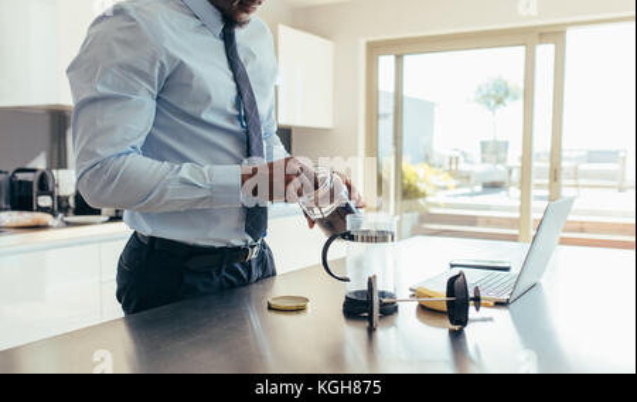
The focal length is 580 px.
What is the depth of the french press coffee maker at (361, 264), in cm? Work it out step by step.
Edge pixels: (359, 213), (359, 319)
Physical span ≈ 19.0 cm
Span in pixels = 319 - 213 = 106 px
Depth = focal length * physical span / span in pixels = 580 * 19.0 / 106 = 104.0 cm
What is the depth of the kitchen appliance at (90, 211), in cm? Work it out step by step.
Edge pixels: (73, 197), (121, 219)
Physical span ≈ 26.8 cm
Span in pixels = sqrt((121 - 73)^2 + (219 - 197)^2) = 53 px
Depth = focal length * physical span / span in pixels = 580 * 26.8 / 53 = 293.3 cm
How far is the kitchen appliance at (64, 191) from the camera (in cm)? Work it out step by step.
Edge pixels: (62, 168), (69, 214)
Physical span ≈ 25.0 cm
Span in pixels = sqrt((69 - 62)^2 + (214 - 168)^2) = 47 px
Depth = focal length * physical span / span in pixels = 580 * 25.0 / 47 = 308.5 cm
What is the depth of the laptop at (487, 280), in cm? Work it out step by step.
Edge pixels: (416, 297), (575, 199)
Physical span ≈ 38.0 cm
Span in pixels = sqrt((575 - 416)^2 + (297 - 199)^2) = 187 px
Depth = focal length * physical span / span in pixels = 580 * 38.0 / 187 = 117.9 cm
